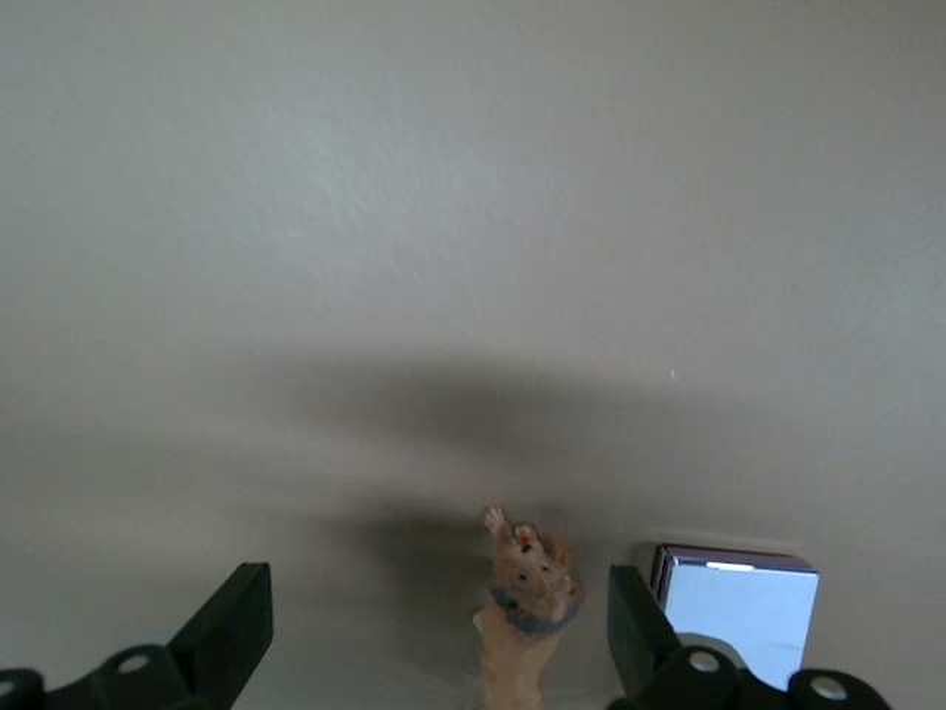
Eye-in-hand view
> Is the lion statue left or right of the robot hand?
right
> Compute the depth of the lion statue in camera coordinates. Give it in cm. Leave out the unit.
19.9
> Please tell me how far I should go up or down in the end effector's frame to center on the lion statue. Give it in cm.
down 2.6
